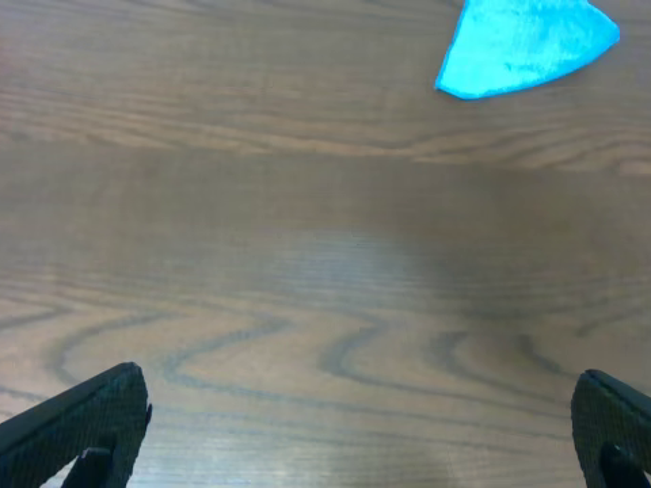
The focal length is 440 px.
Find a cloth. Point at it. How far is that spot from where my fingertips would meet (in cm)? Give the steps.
Where the fingertips would meet: at (354, 403), depth ≈ 9.5 cm
Cloth: at (526, 41), depth ≈ 51.1 cm
Forward = object depth - fingertip depth = 51.1 - 9.5 = 41.6 cm
Right of the fingertips ≈ 20.0 cm
Down from the fingertips ≈ -26.9 cm
Straight-line distance = sqrt(forward^2 + right^2 + down^2) = sqrt(41.6^2 + 20.0^2 + (-26.9)^2) = 53.4 cm
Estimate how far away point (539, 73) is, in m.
0.503
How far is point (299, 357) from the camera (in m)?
0.378
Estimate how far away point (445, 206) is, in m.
0.443
